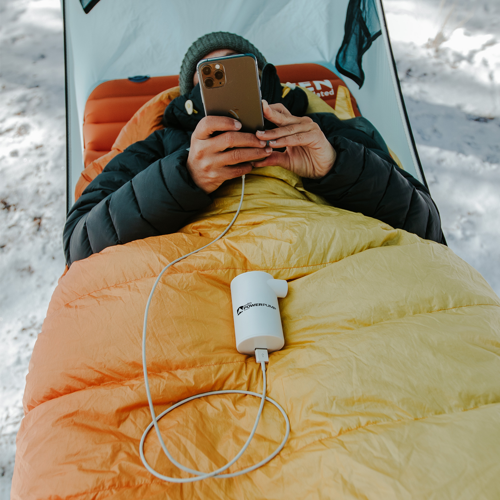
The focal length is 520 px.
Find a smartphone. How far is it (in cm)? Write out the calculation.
Pixel: (232, 90)
Edges: (212, 58), (256, 131)
Apparent size = sqrt((256 - 212)^2 + (131 - 58)^2) = 85 px
True size ≈ 10.7 cm
Distance = focal length * true size / apparent size = 520 * 10.7 / 85 = 65.5 cm
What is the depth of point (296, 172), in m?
0.78
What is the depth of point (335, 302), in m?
0.63
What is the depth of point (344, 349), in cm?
57.6
